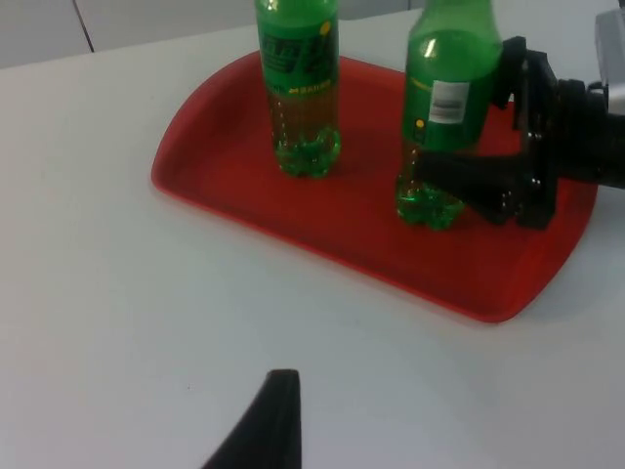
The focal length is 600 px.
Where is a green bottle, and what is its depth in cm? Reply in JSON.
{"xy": [454, 43], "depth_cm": 38.2}
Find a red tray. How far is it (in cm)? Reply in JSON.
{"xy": [479, 269], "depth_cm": 48.3}
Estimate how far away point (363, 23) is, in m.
0.726
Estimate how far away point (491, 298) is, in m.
0.465
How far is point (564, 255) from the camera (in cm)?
46.3
